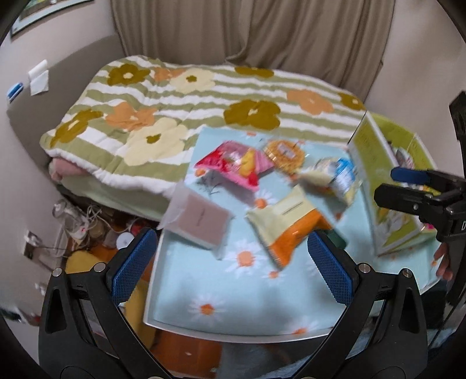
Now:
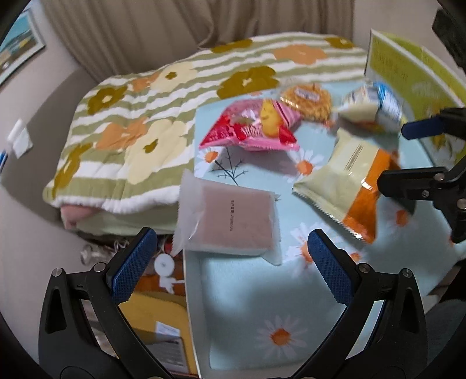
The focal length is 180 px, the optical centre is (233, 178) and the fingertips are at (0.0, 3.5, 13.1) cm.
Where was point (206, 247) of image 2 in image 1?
[179, 231]
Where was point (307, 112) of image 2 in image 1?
[280, 164]
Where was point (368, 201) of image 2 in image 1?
[289, 239]
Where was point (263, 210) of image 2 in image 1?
[221, 222]
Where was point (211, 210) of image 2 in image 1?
[189, 210]
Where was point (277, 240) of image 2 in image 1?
[223, 244]
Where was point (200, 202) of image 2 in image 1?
[184, 203]
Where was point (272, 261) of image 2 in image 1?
[216, 256]
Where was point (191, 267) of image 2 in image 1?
[164, 242]
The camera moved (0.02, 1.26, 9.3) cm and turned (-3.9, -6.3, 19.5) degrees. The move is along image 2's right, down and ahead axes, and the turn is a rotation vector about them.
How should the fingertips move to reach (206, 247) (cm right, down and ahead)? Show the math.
Match in image 1: (179, 231)
Lens distortion: too large to triangulate
Depth by eye ≈ 14.5 cm
Right of the camera ≈ -2.4 cm
Down from the camera ≈ 5.8 cm
From the fingertips = (right, down, depth) − fingertips = (-2.4, 5.8, 14.5) − (0.0, 3.5, 13.1) = (-2.4, 2.3, 1.4) cm
Between the fingers? no
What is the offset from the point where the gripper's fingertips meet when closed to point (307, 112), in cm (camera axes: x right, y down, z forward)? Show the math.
Match in image 1: (280, 164)
Lens distortion: too large to triangulate
Depth by eye ≈ 23.5 cm
Right of the camera ≈ 10.9 cm
Down from the camera ≈ -9.7 cm
From the fingertips = (right, down, depth) − fingertips = (10.9, -9.7, 23.5) − (0.0, 3.5, 13.1) = (10.9, -13.2, 10.4) cm
Between the fingers? no
